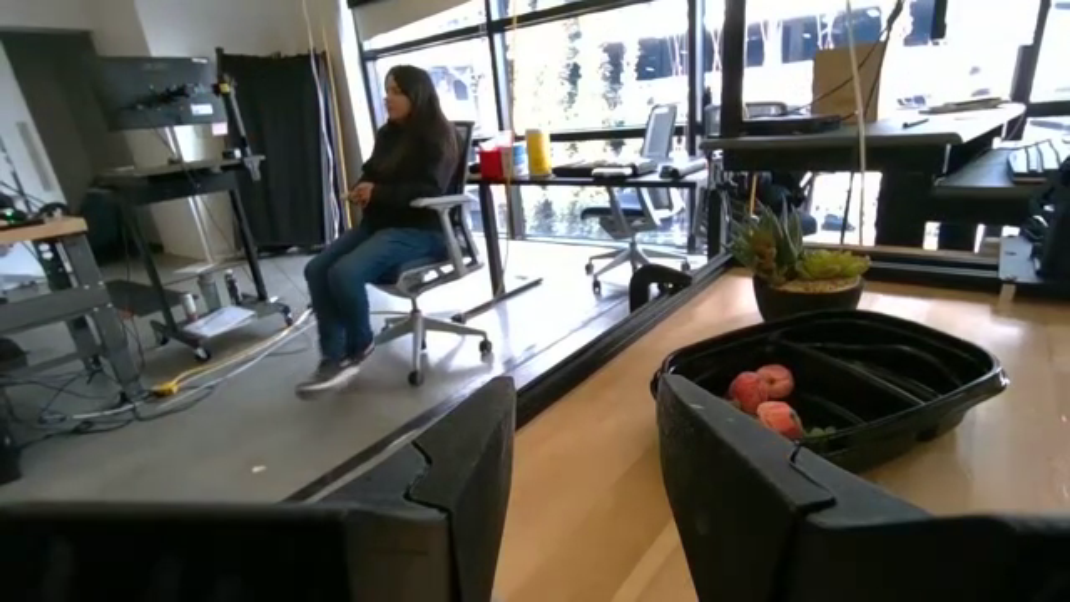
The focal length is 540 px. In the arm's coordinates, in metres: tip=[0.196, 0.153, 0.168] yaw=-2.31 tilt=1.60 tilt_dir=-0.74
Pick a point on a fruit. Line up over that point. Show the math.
Fruit: pixel (778, 377)
Spot straight below the gripper: below the picture
Gap right in the picture: about 0.160 m
Gap up in the picture: about 0.280 m
Picture right, in the arm's axes = (cos(yaw), sin(yaw)) = (cos(-2.31), sin(-2.31)) = (-0.674, -0.739)
Picture up, in the arm's axes = (-sin(yaw), cos(yaw)) = (0.739, -0.674)
Move = gap right * picture right + gap up * picture up = 0.160 * (-0.674, -0.739) + 0.280 * (0.739, -0.674) = (0.099, -0.307) m
Goal = tip + move = (0.196, 0.153) + (0.099, -0.307) = (0.295, -0.154) m
Length of the move = sqrt(0.099^2 + (-0.307)^2) = 0.323 m
Lined up to begin with (within 0.02 m)? 0.323 >= 0.02, so no
